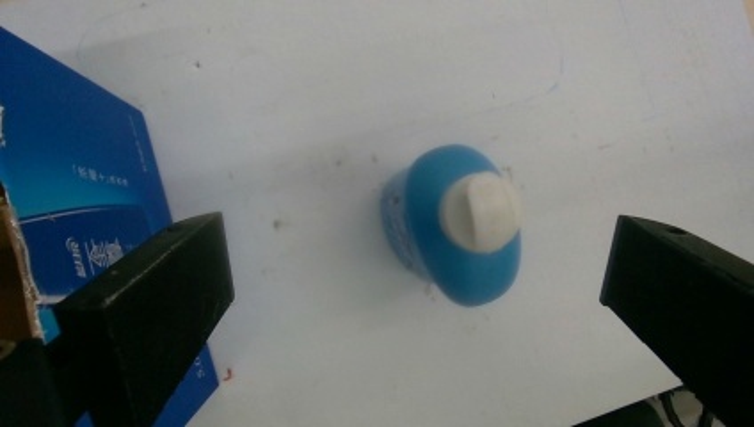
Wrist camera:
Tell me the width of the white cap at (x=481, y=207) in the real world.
3 cm.

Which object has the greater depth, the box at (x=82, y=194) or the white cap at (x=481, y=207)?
The box.

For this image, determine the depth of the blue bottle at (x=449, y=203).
16 cm.

